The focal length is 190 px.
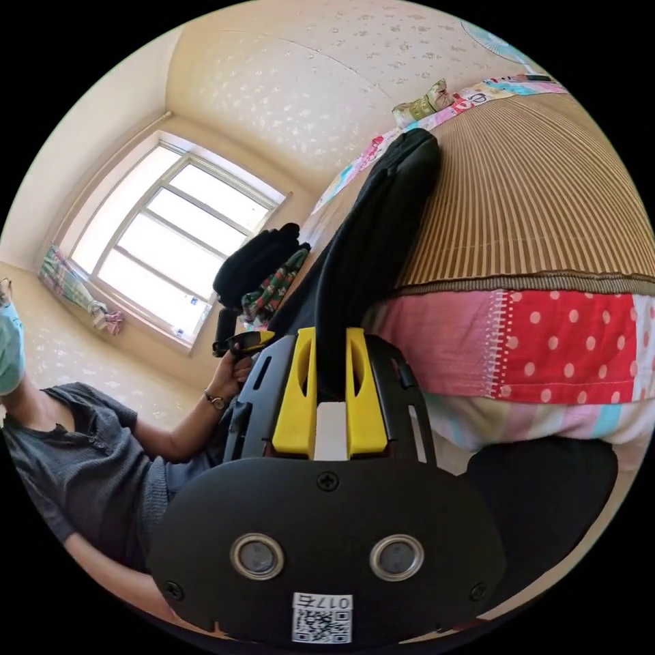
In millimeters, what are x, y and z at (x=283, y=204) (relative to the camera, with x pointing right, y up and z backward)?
(-509, 1599, -2015)

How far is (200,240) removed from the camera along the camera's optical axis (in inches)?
71.61

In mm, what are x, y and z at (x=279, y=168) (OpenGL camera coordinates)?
(-597, 2182, -1916)

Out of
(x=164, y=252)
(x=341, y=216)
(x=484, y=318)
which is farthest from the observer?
(x=164, y=252)

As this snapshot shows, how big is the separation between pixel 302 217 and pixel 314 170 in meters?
0.643

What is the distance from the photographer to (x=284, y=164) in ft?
6.130

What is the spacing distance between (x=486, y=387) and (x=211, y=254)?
2505mm

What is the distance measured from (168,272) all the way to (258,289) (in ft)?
6.154

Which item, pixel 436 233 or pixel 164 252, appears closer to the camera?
pixel 436 233

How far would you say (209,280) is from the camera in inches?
75.19

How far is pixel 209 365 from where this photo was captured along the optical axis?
1831 millimetres

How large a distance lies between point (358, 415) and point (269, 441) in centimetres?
3.4

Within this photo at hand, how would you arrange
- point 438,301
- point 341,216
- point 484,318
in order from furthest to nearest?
point 341,216, point 438,301, point 484,318

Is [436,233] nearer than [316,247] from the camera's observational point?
Yes

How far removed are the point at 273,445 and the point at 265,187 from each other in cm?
276.3

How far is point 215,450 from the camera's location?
39.1cm

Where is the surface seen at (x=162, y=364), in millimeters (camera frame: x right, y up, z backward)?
(-1741, -318, -1596)

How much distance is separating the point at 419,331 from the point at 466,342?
0.166 ft

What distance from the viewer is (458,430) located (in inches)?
6.16

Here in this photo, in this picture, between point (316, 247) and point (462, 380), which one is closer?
point (462, 380)

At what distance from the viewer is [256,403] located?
7.3cm

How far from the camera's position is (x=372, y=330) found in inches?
9.51

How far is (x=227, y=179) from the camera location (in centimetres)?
185.7
